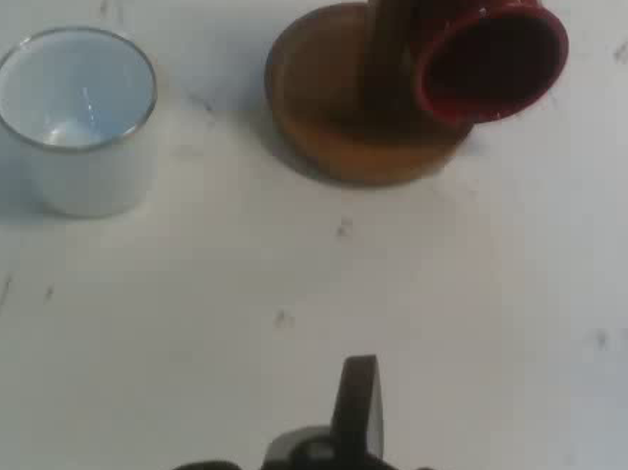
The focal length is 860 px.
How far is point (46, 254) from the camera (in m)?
0.517
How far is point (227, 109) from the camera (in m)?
0.589
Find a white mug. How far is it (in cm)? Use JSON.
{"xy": [73, 92], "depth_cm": 53.0}
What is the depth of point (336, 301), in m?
0.533
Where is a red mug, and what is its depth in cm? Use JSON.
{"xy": [491, 49], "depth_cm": 58.5}
